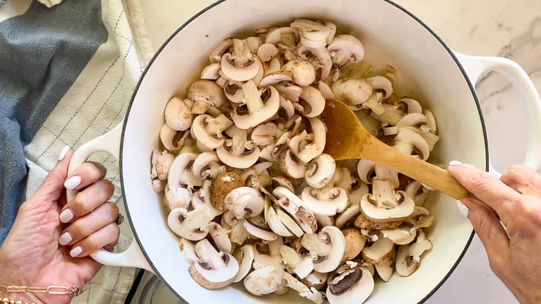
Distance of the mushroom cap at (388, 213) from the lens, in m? 0.548 meters
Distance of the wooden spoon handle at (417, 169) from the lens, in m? 0.527 meters
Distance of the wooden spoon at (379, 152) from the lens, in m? 0.545 meters
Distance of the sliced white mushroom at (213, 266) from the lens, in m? 0.554 meters
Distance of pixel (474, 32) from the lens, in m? 0.600 meters
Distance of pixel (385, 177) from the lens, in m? 0.570 meters
